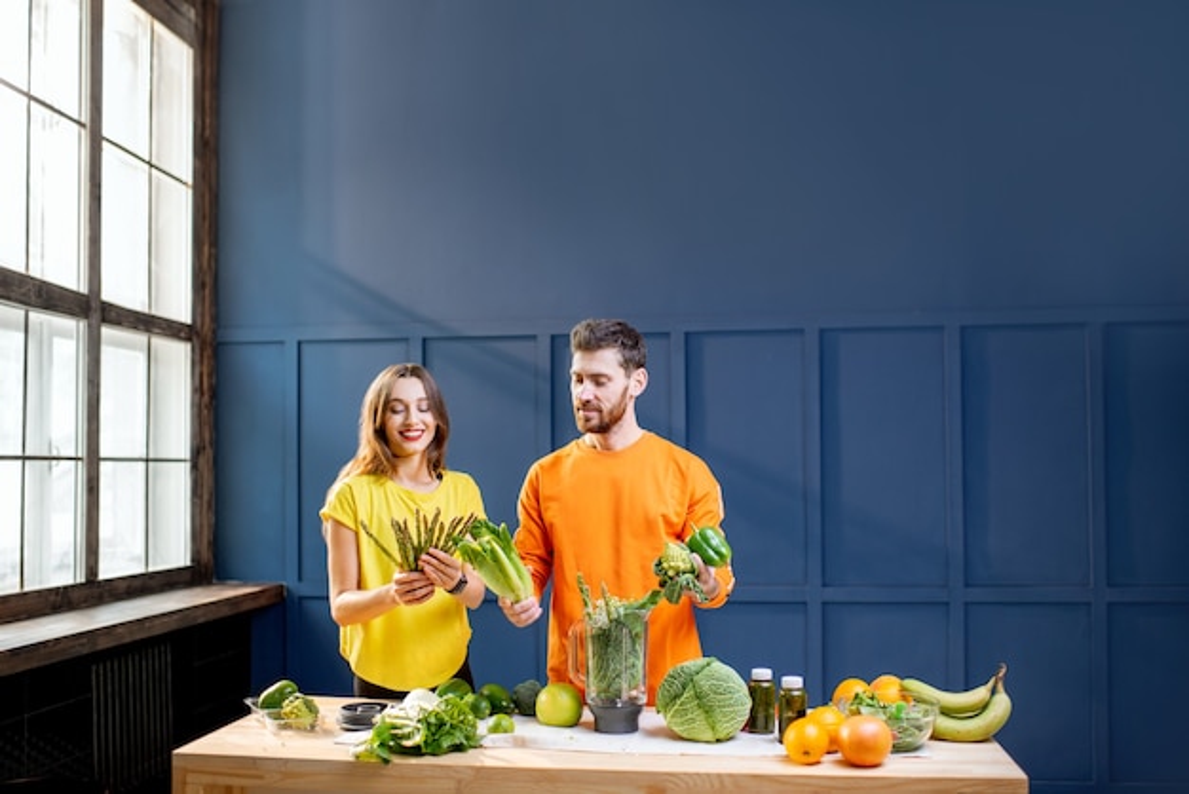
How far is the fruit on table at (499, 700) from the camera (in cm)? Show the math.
Edge pixels: (479, 694), (512, 695)
Physical span ≈ 7.5 cm
Span in the image = sqrt((512 - 479)^2 + (695 - 694)^2) = 33 px
Focal length ≈ 1260 px
Distance = focal length * physical span / span in the image = 1260 * 7.5 / 33 = 286.4 cm
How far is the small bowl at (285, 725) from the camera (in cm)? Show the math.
Edge pixels: (261, 718), (320, 729)
Physical span ≈ 13.5 cm
Span in the image = sqrt((320 - 261)^2 + (729 - 718)^2) = 60 px
Distance = focal length * physical span / span in the image = 1260 * 13.5 / 60 = 283.5 cm
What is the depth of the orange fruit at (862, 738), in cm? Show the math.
Edge pixels: (837, 741), (893, 741)
Physical span ≈ 11.0 cm
Span in the image = 893 - 837 = 56 px
Distance = focal length * physical span / span in the image = 1260 * 11.0 / 56 = 247.5 cm
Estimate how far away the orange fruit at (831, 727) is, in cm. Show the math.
Edge pixels: (828, 704), (828, 752)
Physical span ≈ 9.8 cm
Span in the image = 752 - 704 = 48 px
Distance = focal length * physical span / span in the image = 1260 * 9.8 / 48 = 257.2 cm
